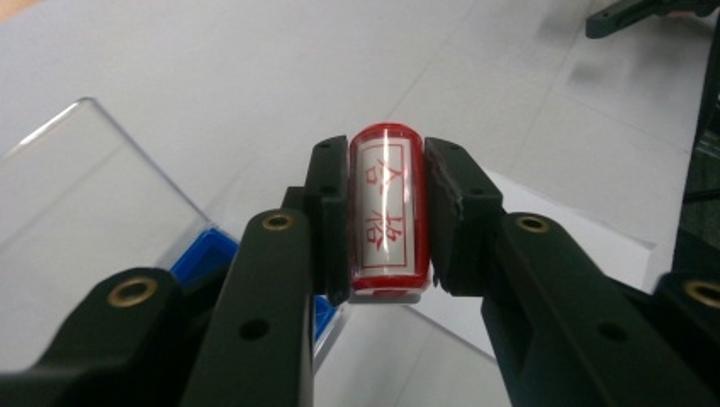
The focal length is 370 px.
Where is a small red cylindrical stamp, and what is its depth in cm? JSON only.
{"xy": [388, 212], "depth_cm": 10.1}
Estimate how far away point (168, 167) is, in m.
0.233
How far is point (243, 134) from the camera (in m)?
0.249
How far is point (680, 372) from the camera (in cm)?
4.7
